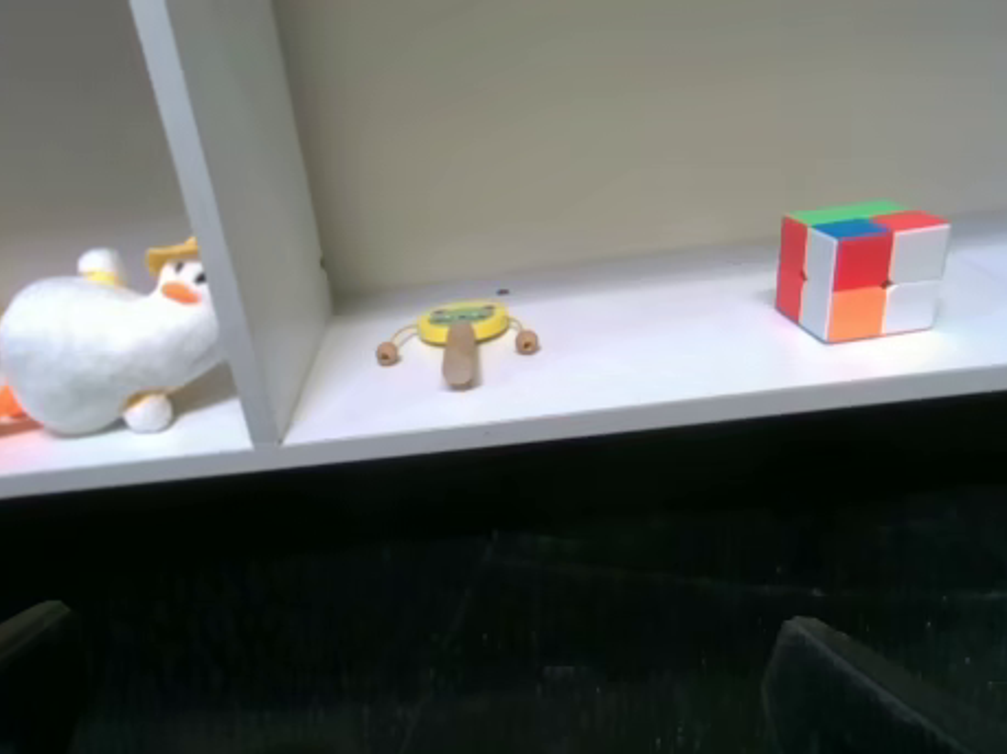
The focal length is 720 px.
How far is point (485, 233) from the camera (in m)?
0.460
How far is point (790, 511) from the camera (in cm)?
36.3
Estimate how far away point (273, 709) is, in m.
0.305
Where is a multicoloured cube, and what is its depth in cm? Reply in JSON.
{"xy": [865, 248], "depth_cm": 30.8}
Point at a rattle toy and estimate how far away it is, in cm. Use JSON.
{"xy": [461, 325], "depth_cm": 38.0}
